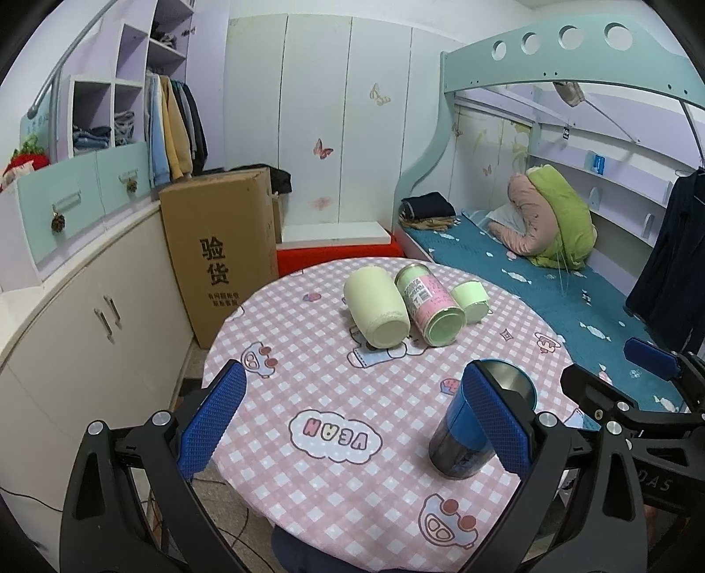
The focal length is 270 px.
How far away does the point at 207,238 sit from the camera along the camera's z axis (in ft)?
3.237

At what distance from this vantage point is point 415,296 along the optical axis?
15.39 inches

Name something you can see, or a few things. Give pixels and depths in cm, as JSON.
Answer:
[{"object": "cardboard box", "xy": [220, 247], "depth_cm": 101.8}, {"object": "white board", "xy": [335, 233], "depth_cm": 162.2}]

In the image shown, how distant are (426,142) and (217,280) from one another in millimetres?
1534

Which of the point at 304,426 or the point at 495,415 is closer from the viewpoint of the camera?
the point at 495,415

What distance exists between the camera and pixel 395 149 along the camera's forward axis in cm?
161.1

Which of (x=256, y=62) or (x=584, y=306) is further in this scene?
(x=256, y=62)

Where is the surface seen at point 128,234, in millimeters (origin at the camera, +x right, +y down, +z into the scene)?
(-768, -179, 686)

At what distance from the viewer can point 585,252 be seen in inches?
45.52

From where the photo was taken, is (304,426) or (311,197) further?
(311,197)

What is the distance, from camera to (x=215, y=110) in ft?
3.973

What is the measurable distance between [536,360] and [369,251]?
1254mm

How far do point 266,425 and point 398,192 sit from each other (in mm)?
1730

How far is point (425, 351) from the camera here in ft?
1.210

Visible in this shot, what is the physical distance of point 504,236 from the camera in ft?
4.885

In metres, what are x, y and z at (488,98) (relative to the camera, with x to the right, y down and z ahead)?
(0.966, -1.344, 1.412)

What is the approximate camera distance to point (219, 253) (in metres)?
1.031

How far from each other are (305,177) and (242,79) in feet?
2.613
